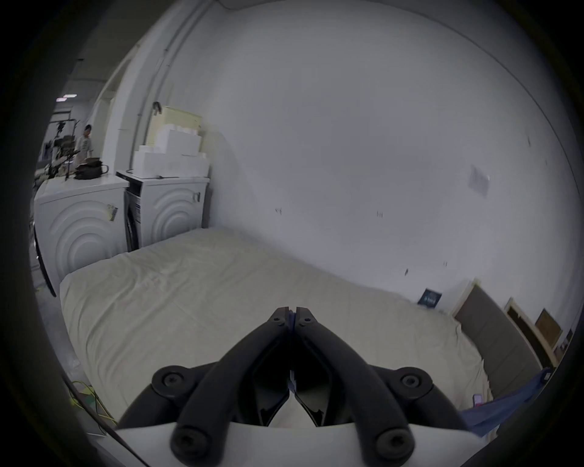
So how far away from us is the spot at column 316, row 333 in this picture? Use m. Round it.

Roughly 0.08 m.

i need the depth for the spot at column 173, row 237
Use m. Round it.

About 0.90 m.

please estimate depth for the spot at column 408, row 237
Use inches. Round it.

Its depth is about 38 in.

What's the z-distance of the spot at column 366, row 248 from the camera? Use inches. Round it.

I'd estimate 42 in.

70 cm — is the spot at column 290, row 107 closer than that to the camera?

no

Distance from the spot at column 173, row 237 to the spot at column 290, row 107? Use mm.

It's about 1159 mm.

